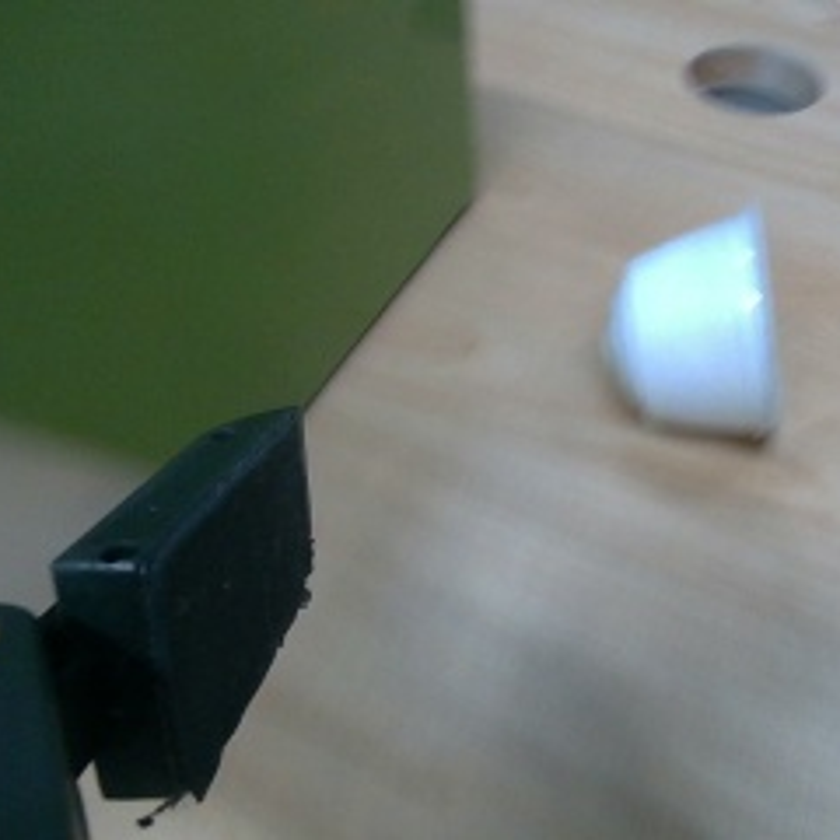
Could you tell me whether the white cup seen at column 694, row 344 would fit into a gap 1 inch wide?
no
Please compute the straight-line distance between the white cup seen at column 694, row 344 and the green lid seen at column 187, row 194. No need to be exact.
Close to 4 inches.
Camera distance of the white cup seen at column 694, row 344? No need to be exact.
Looks like 6 inches.
